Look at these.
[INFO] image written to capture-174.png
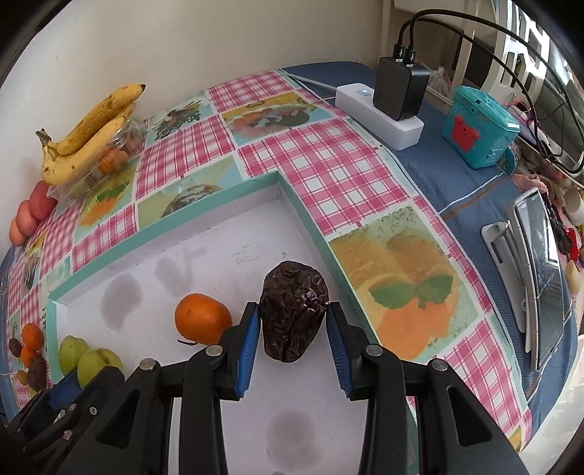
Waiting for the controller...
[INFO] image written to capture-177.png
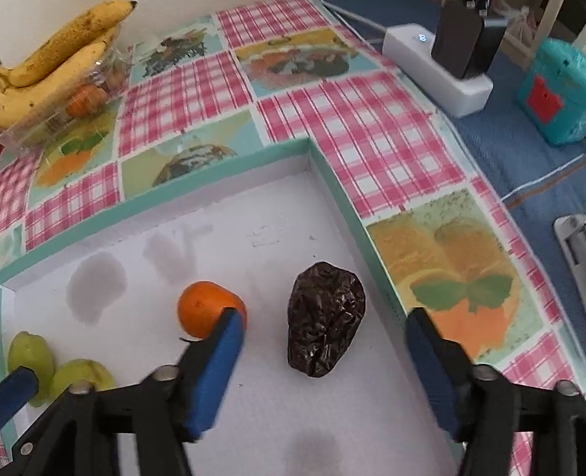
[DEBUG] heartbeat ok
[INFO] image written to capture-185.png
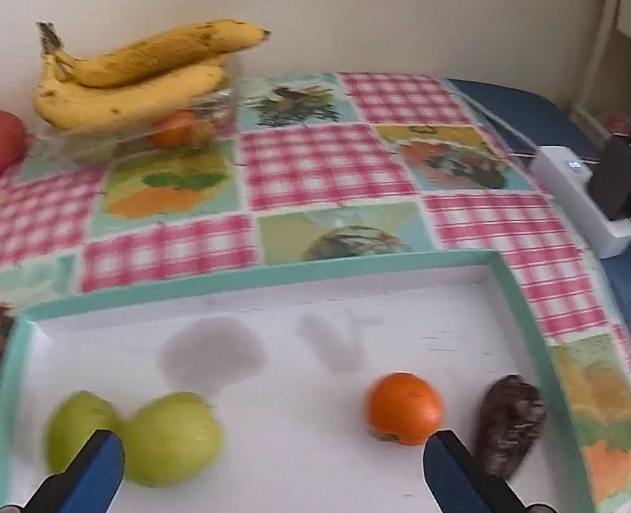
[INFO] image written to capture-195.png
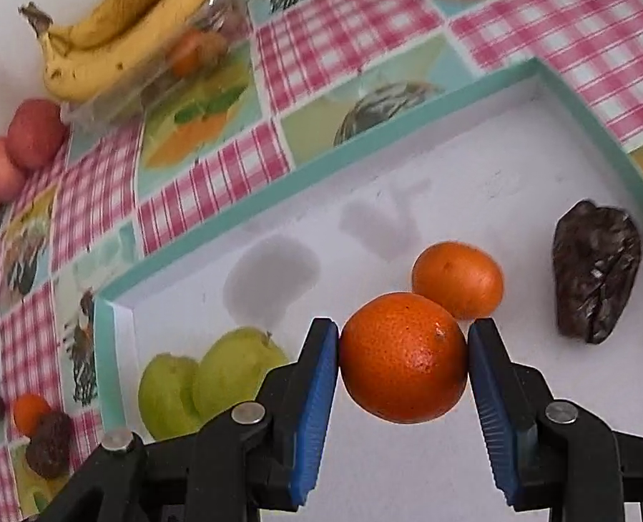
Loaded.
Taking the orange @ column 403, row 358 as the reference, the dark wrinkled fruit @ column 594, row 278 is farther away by 0.030 meters.
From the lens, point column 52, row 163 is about 0.428 meters away.
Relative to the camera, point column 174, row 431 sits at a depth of 0.198 meters.
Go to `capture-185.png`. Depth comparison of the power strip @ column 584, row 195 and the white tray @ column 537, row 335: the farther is the power strip.
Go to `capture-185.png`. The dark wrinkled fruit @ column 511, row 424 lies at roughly 0.151 meters from the camera.
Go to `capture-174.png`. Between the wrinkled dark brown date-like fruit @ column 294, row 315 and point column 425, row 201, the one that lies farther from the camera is point column 425, row 201.
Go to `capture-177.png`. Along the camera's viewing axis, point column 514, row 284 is 0.159 meters out.
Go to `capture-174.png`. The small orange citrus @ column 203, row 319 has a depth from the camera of 0.113 meters.
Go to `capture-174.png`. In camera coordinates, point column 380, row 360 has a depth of 0.069 meters.
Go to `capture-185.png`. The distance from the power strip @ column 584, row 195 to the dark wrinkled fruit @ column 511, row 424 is 0.232 meters.
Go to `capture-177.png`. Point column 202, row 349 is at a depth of 0.085 meters.
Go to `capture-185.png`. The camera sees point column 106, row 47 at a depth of 0.356 meters.
